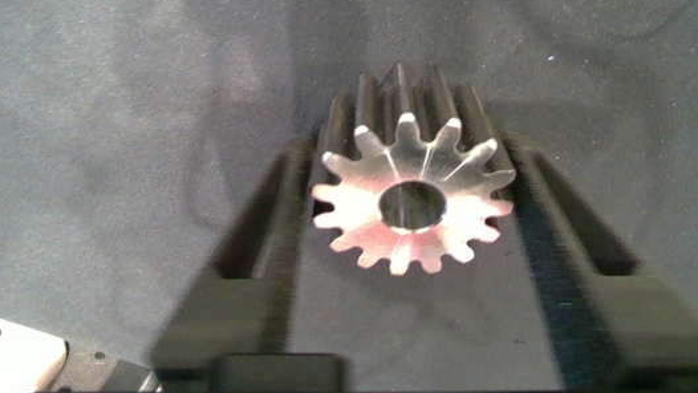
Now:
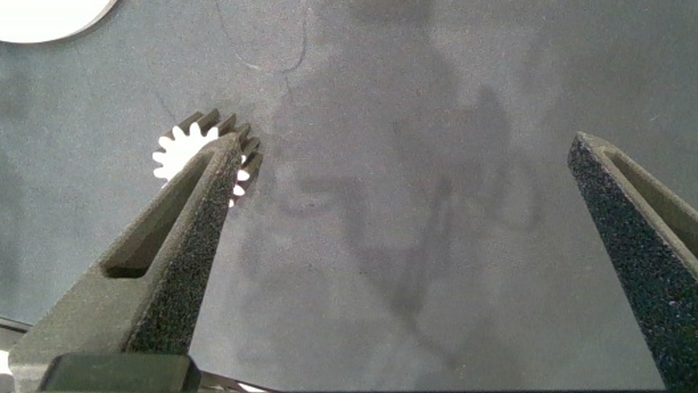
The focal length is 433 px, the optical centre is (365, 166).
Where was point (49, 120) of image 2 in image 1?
out of view
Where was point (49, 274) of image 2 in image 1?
[4, 248]
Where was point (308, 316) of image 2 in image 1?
[411, 371]
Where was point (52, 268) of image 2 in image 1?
[11, 242]
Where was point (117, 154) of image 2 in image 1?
[192, 95]
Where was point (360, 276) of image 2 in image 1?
[513, 346]
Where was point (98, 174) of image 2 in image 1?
[141, 120]
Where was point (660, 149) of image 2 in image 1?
out of view
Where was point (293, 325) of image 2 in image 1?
[385, 376]
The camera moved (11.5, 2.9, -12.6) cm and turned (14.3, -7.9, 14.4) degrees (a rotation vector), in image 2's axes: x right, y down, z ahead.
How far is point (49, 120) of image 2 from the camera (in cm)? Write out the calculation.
In image 1: out of view, so can't triangulate
Estimated depth ≈ 24.7 cm
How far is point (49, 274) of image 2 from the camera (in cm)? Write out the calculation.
In image 1: (4, 248)
Lens distortion: small
Without the rotation = (4, 248) rotated by (-14.3, 7.9, -14.4) degrees = (108, 437)
Parallax in y = 437 − 274 = 163 px
Pixels from centre = 437 − 166 = 271 px
Depth = (focal length × move down − pixels from centre × move ahead) ÷ parallax = (433 × 2.9 − 271 × (-12.6)) ÷ 163 = (1255.7 − (-3414.6)) ÷ 163 = 4670.3 ÷ 163 = 28.7 cm
